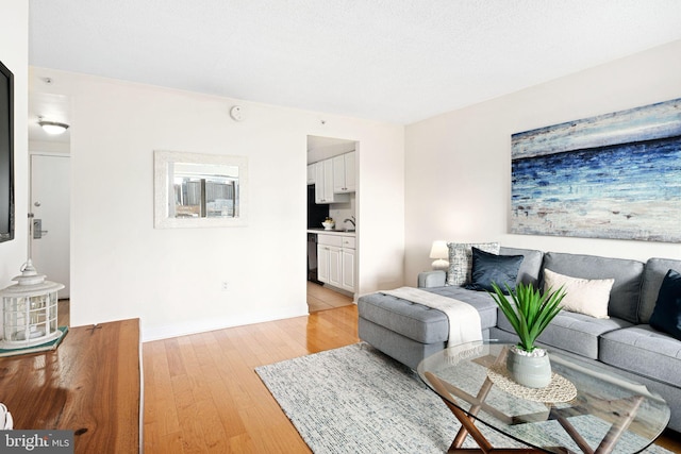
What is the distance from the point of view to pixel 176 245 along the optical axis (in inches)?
139

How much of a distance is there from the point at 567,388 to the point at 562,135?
2.41 m

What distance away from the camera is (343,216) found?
6.21 metres

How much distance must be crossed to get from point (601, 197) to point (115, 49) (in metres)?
3.96

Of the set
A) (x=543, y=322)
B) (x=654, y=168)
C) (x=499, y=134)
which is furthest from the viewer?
(x=499, y=134)

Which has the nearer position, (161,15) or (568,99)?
(161,15)

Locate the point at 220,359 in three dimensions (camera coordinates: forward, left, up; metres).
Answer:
(2.95, 0.99, -1.10)

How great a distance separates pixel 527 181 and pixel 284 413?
2944mm

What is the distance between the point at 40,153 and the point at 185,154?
2.97 m

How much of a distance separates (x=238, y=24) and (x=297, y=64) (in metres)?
0.68

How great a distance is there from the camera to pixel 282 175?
4.06 metres

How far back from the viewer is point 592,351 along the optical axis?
218 centimetres

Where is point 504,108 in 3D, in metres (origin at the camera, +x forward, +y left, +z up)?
(3.65, -1.69, 1.21)

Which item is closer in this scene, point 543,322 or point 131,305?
point 543,322

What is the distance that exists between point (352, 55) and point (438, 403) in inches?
101

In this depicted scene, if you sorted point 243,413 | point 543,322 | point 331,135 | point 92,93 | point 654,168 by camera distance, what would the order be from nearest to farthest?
1. point 543,322
2. point 243,413
3. point 654,168
4. point 92,93
5. point 331,135

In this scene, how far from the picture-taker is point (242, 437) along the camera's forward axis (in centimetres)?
194

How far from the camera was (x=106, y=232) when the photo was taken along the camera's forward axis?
10.5 feet

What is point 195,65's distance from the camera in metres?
2.94

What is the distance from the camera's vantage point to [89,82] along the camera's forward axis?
3.11m

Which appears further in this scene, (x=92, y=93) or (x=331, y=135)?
(x=331, y=135)

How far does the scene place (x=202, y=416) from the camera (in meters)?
2.14

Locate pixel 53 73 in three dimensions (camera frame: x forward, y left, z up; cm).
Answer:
(298, 240, 128)
